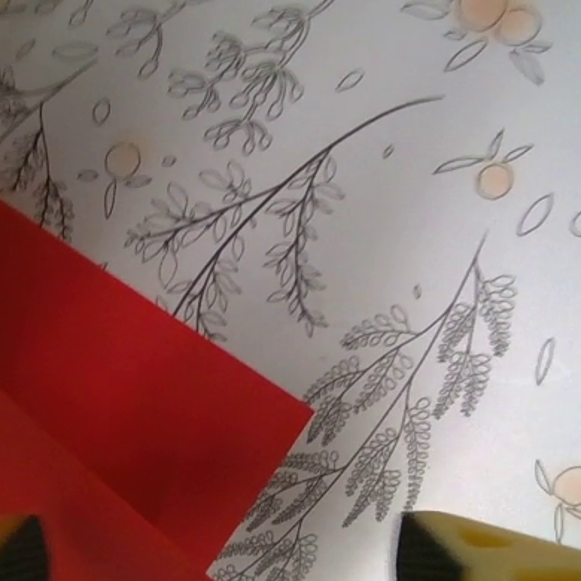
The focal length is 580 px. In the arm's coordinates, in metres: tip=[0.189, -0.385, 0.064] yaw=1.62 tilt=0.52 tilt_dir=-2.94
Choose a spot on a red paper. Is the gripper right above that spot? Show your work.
Red paper: pixel (176, 423)
Spot straight below the gripper: (235, 482)
Error right in the picture ≈ -0.014 m
Error up in the picture ≈ 0.015 m
Picture right, in the arm's axes = (cos(yaw), sin(yaw)) = (cos(1.62), sin(1.62)) = (-0.049, 0.999)
Picture up, in the arm's axes = (-sin(yaw), cos(yaw)) = (-0.999, -0.049)
Move = error right × picture right + error up × picture up = -0.014 × (-0.049, 0.999) + 0.015 × (-0.999, -0.049) = (-0.014, -0.015) m
Goal = tip + move = (0.189, -0.385) + (-0.014, -0.015) = (0.175, -0.400) m
Length of the move = √((-0.014)² + (-0.015)²) = 0.021 m
Lined up (within 0.02 m)? 0.021 ≥ 0.02, so no
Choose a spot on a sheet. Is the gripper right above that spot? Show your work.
Sheet: pixel (398, 183)
Spot straight below the gripper: (235, 482)
Error right in the picture ≈ 0.040 m
Error up in the picture ≈ 0.070 m
Picture right, in the arm's axes = (cos(yaw), sin(yaw)) = (cos(1.62), sin(1.62)) = (-0.049, 0.999)
Picture up, in the arm's axes = (-sin(yaw), cos(yaw)) = (-0.999, -0.049)
Move = error right × picture right + error up × picture up = 0.040 × (-0.049, 0.999) + 0.070 × (-0.999, -0.049) = (-0.072, 0.037) m
Goal = tip + move = (0.189, -0.385) + (-0.072, 0.037) = (0.117, -0.348) m
Length of the move = √((-0.072)² + 0.037²) = 0.081 m
Lined up (within 0.02 m)? 0.081 ≥ 0.02, so no
